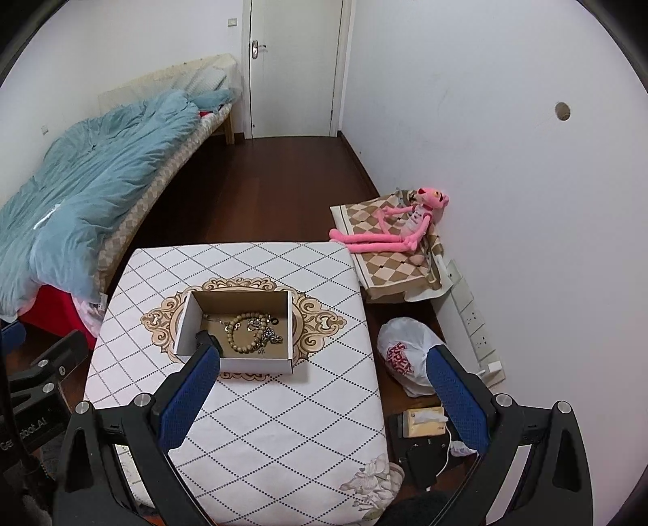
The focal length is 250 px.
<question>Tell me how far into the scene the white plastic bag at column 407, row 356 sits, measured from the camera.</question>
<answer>Around 68 cm.</answer>
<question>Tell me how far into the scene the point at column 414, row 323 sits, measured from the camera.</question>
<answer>Around 84 cm.</answer>
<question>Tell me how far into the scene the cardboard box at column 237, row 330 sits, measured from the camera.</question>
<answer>Around 43 cm.</answer>
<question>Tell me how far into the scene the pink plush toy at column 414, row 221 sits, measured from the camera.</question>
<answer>Around 85 cm.</answer>
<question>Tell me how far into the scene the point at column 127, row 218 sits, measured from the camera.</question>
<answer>Around 63 cm.</answer>
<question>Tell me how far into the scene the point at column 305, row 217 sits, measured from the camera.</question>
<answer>Around 139 cm.</answer>
